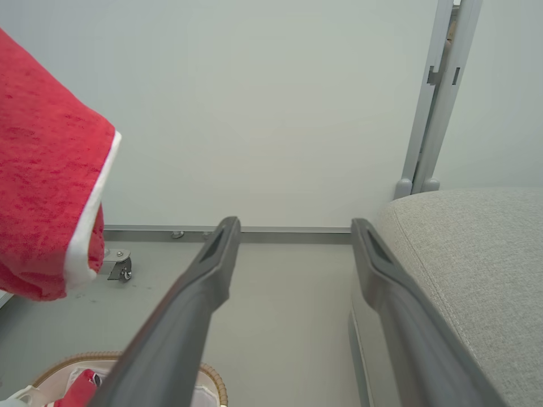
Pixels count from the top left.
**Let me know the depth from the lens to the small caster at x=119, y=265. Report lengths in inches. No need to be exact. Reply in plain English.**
About 29 in.

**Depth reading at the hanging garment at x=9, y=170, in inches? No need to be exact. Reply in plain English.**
It's 6 in away.

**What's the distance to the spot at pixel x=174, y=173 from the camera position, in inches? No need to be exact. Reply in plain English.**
The camera is 29 in from the spot at pixel x=174, y=173.

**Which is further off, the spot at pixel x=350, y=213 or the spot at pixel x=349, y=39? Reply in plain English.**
The more distant is the spot at pixel x=350, y=213.

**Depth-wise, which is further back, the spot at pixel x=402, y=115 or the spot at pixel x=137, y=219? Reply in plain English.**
My answer is the spot at pixel x=137, y=219.

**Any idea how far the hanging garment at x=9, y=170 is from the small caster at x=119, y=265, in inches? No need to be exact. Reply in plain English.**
It comes to 27 in.

